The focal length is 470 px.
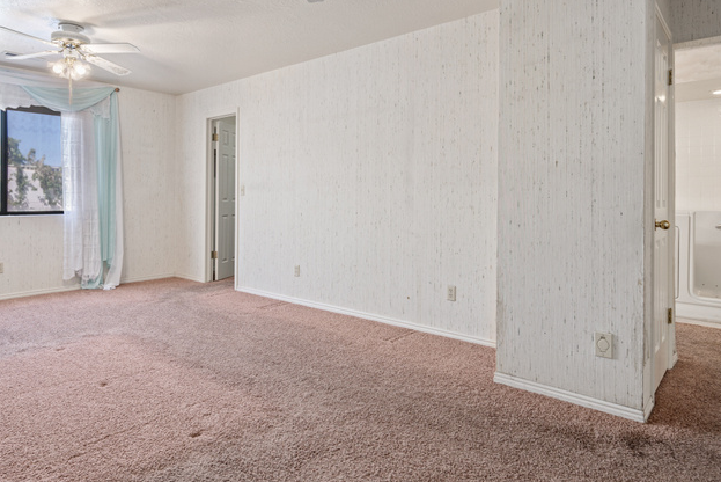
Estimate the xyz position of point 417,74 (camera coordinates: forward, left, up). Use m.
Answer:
(3.73, -0.45, 1.35)

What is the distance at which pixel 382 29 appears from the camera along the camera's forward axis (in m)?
3.65

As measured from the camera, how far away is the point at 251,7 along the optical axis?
10.3 ft

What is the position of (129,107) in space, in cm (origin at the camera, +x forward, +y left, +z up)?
(548, 285, 165)

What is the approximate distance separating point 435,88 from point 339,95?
3.34ft

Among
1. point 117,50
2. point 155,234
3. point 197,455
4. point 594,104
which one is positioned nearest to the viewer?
point 197,455

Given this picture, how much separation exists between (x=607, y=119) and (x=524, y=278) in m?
0.91

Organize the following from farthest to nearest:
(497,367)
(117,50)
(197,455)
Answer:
(117,50) → (497,367) → (197,455)

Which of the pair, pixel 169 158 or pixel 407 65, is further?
pixel 169 158

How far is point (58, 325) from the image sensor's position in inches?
150

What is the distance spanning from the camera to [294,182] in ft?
15.5

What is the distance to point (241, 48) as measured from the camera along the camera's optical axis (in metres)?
4.03

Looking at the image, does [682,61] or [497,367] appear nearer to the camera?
[497,367]

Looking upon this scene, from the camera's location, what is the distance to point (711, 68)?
3.93 metres

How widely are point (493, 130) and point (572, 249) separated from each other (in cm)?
120

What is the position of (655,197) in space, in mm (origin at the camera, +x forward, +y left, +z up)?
(2604, -1549, 247)

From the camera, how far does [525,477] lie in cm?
190

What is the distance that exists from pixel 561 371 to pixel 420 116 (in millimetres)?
2097

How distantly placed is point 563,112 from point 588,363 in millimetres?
1276

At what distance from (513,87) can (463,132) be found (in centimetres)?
90

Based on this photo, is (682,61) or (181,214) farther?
(181,214)

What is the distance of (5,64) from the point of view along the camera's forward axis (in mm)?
4365

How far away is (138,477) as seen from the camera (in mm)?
1820
